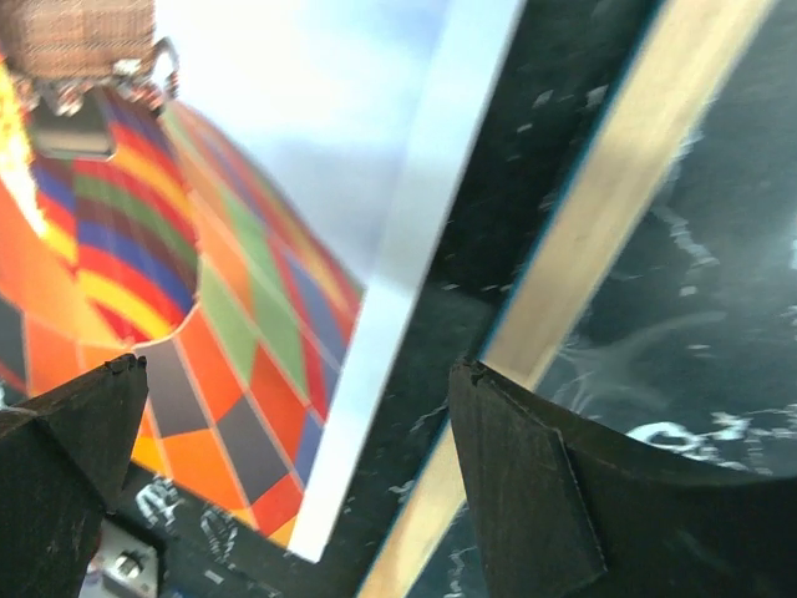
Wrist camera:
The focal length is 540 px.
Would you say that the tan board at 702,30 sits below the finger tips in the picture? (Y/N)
N.
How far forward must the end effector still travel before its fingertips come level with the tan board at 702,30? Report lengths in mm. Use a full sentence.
Along where the gripper points, the separation between its tips and the tan board at 702,30 is 41 mm.
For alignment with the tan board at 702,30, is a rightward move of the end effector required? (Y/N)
Y
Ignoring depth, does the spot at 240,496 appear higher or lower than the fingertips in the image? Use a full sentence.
The spot at 240,496 is lower in the image.
